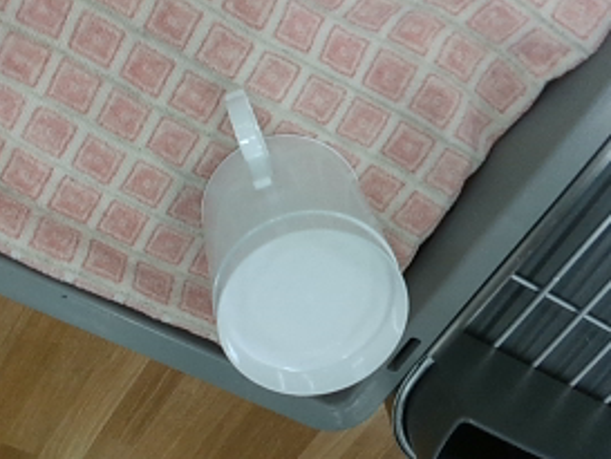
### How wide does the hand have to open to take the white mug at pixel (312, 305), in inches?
2.5 inches.

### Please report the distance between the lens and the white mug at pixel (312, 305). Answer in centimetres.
23.6 centimetres.

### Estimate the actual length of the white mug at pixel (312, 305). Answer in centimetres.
10.4 centimetres.

